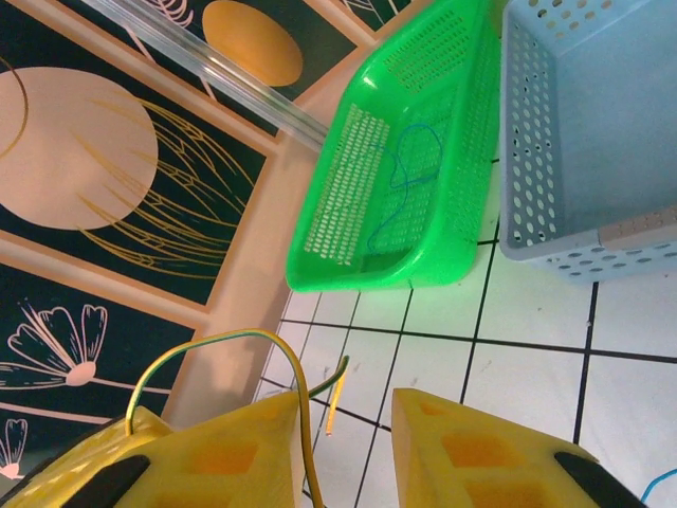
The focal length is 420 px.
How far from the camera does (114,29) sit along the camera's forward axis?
0.677 metres

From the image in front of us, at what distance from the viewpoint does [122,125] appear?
2.219 feet

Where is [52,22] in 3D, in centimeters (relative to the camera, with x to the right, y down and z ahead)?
(-43.5, -35.8, 63.0)

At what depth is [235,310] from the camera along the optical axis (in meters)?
0.756

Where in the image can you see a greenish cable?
(212, 340)

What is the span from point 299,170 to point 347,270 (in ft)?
1.136

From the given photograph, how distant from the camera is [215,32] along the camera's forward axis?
0.692m

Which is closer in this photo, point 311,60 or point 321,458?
point 321,458

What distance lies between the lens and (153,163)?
70.0 centimetres

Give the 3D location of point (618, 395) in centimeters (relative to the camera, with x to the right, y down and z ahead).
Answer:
(18.5, 9.0, 27.3)

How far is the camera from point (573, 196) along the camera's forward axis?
354mm

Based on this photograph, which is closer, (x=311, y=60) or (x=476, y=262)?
(x=476, y=262)

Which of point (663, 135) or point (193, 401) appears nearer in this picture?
point (663, 135)

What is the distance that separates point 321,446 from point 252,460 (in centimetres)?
47.3

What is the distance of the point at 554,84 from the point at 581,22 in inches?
2.31

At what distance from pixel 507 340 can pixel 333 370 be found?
246 millimetres

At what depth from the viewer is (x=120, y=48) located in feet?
2.231

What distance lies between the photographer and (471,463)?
2.84 inches
